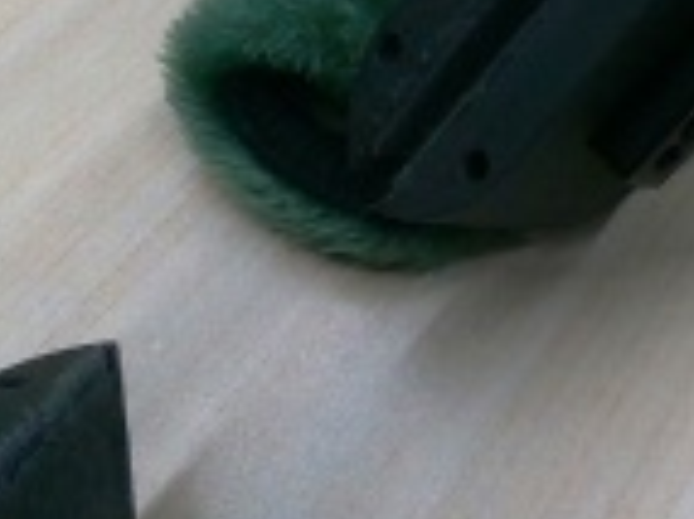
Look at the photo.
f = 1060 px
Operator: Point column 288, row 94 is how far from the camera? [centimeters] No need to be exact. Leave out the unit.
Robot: 11
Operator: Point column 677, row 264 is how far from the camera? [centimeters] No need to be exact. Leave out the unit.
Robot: 12
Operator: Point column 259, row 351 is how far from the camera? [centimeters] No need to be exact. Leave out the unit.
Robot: 12
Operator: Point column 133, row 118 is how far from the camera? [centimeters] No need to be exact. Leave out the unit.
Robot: 13
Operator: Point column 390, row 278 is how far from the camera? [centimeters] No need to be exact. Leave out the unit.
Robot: 12
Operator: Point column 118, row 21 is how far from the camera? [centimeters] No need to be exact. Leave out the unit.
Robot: 14
